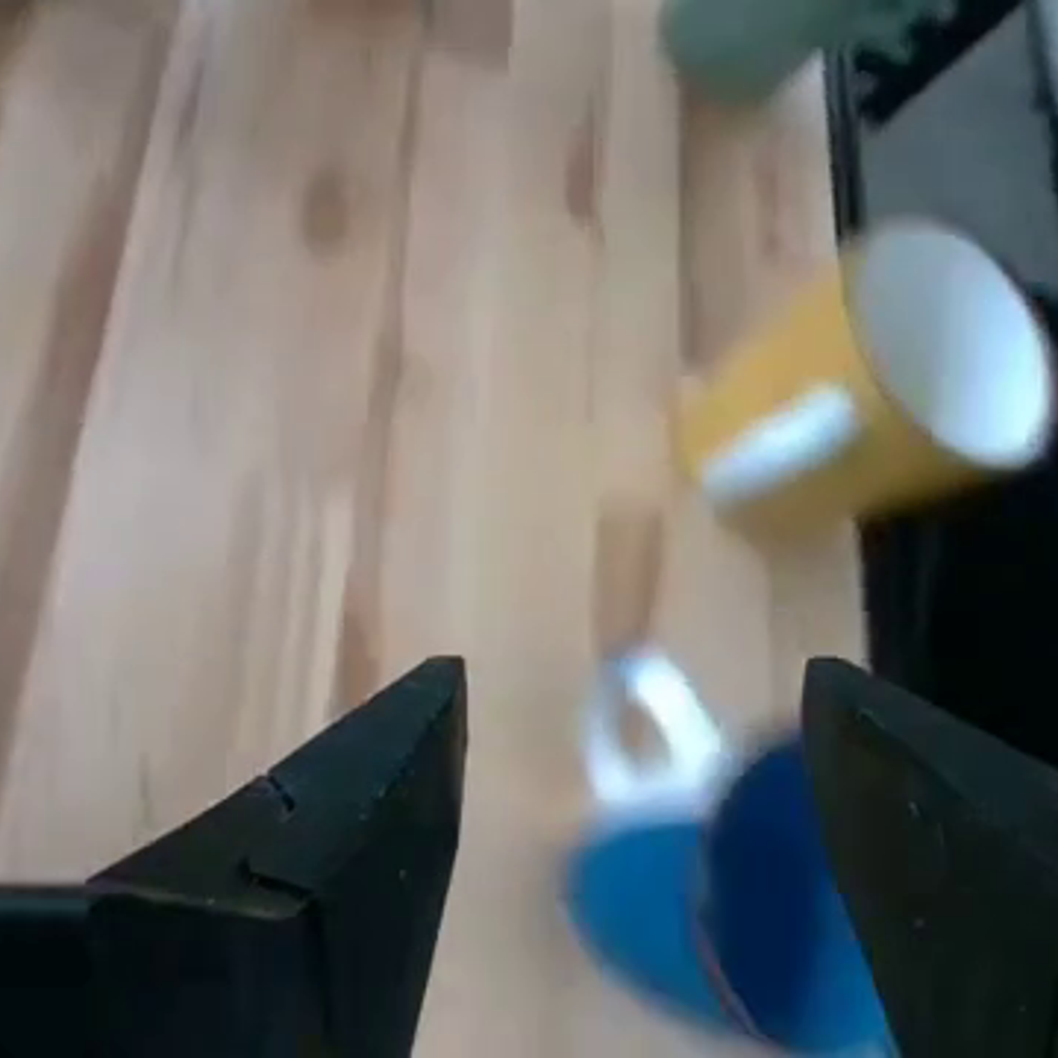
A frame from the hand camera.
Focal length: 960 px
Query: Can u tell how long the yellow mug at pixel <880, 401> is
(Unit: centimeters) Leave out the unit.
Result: 12.9
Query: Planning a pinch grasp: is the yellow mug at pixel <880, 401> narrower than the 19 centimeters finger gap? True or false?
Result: true
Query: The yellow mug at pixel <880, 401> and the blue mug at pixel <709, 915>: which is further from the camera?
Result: yellow mug
